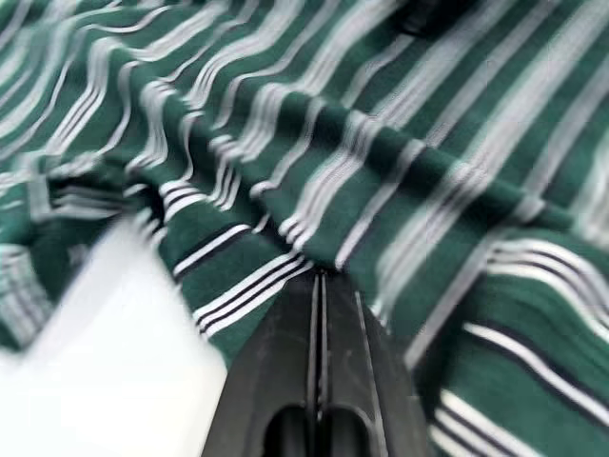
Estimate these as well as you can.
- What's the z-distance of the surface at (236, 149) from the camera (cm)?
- About 11.9 centimeters.
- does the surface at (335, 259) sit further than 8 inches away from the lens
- No.
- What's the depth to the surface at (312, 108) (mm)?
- About 113 millimeters.
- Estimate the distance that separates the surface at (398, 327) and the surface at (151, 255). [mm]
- About 110 millimeters.
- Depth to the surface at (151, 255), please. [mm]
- About 132 millimeters.
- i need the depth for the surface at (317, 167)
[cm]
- About 11.1 centimeters.
